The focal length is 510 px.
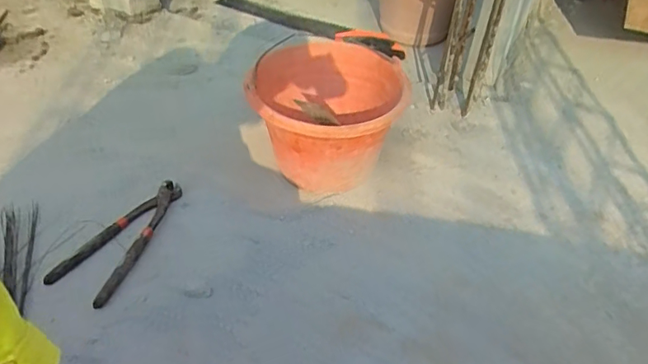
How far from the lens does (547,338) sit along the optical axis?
61.5 centimetres

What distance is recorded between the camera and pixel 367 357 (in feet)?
1.951

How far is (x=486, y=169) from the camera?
2.764ft

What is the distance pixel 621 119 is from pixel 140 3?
1.099 meters

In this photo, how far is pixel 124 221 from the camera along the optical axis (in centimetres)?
74.1

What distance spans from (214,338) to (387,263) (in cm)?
24.0

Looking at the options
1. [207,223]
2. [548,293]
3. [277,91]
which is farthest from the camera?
[277,91]

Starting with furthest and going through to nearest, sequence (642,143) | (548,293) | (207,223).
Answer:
(642,143), (207,223), (548,293)

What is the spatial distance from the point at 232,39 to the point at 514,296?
836 millimetres

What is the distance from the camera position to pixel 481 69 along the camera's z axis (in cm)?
89.9

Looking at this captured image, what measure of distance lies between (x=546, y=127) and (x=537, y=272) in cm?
34.7

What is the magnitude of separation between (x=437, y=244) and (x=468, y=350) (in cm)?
15.4

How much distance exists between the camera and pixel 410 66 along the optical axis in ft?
3.650

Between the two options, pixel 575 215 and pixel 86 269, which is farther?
pixel 575 215

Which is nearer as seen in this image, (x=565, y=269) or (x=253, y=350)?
(x=253, y=350)

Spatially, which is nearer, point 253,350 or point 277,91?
point 253,350

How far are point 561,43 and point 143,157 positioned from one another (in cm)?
92.6

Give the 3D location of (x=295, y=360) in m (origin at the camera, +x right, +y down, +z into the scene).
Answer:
(-0.033, 0.207, 0.594)

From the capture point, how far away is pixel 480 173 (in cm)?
83.4

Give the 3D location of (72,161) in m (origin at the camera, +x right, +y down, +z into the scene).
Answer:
(-0.440, -0.035, 0.896)

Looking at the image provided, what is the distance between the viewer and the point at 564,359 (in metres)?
0.594

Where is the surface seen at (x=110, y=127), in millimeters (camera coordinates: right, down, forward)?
(-389, -100, 936)

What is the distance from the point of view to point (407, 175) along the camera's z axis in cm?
82.3
